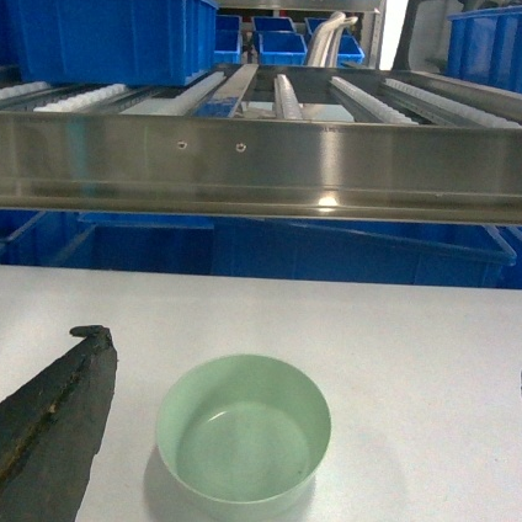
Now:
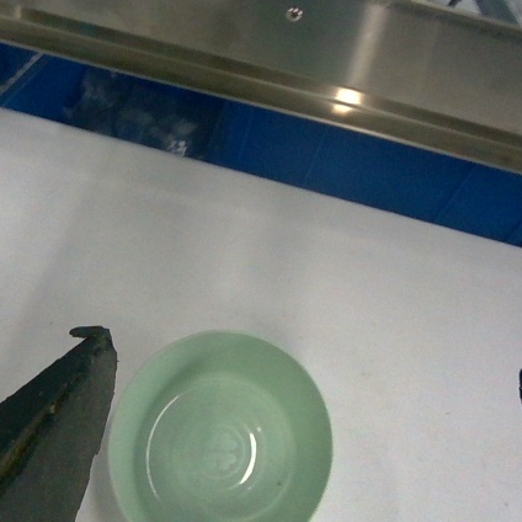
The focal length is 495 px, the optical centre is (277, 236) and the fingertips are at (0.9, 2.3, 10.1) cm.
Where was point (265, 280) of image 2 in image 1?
[265, 338]
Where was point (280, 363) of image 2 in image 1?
[285, 377]
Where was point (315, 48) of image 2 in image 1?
[270, 166]
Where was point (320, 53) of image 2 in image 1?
[275, 168]
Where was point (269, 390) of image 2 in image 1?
[279, 408]
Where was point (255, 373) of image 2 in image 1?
[265, 393]
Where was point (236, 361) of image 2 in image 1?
[249, 387]
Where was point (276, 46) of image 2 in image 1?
[240, 170]
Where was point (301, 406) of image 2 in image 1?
[305, 405]
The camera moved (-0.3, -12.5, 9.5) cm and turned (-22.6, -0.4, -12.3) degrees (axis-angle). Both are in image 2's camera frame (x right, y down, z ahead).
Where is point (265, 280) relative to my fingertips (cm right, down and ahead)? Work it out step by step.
In image 1: (265, 338)
Lens distortion: small
Corrected for the turn = (265, 338) rotated by (22.6, 0.4, 12.3) degrees = (268, 137)
Parallax in y = 137 - 280 = -143 px
Pixels from centre = 137 - 236 = -99 px
Depth = (focal length * move down - pixels from centre * move ahead) / parallax = (495 * (-12.5) - (-99) * 9.5) / (-143) = (-6187.5 - (-940.5)) / (-143) = -5247 / (-143) = 36.7 cm
Right of the camera = (x - centre x) * depth / focal length = (265 - 277) * 36.7 / 495 = -0.9 cm
Down from the camera = (y - centre y) * depth / focal length = (280 - 236) * 36.7 / 495 = 3.3 cm
From the fingertips = (right, down, depth) - fingertips = (-0.9, 3.3, 36.7) - (0.9, 2.3, 10.1) = (-1.8, 1.0, 26.6) cm
Between the fingers? no
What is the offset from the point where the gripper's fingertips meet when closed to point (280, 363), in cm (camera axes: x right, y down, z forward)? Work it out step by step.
In image 1: (285, 377)
Lens distortion: small
Corrected for the turn = (285, 377) rotated by (22.6, 0.4, 12.3) degrees = (280, 178)
Parallax in y = 178 - 363 = -185 px
Pixels from centre = 178 - 236 = -58 px
Depth = (focal length * move down - pixels from centre * move ahead) / parallax = (495 * (-12.5) - (-58) * 9.5) / (-185) = (-6187.5 - (-551)) / (-185) = -5636.5 / (-185) = 30.5 cm
Right of the camera = (x - centre x) * depth / focal length = (280 - 277) * 30.5 / 495 = 0.2 cm
Down from the camera = (y - centre y) * depth / focal length = (363 - 236) * 30.5 / 495 = 7.8 cm
From the fingertips = (right, down, depth) - fingertips = (0.2, 7.8, 30.5) - (0.9, 2.3, 10.1) = (-0.7, 5.5, 20.4) cm
Between the fingers? no
